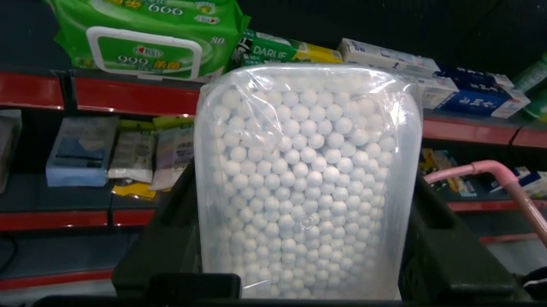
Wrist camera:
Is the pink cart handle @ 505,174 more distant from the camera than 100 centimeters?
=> no
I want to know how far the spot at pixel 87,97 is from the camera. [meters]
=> 0.351 meters from the camera.
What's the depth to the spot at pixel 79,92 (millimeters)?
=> It's roughly 347 millimeters from the lens.
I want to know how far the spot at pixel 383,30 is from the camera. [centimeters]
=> 67.0 centimeters from the camera.
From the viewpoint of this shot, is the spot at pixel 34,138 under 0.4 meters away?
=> no
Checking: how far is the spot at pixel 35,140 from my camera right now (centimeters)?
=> Estimated at 68.0 centimeters.
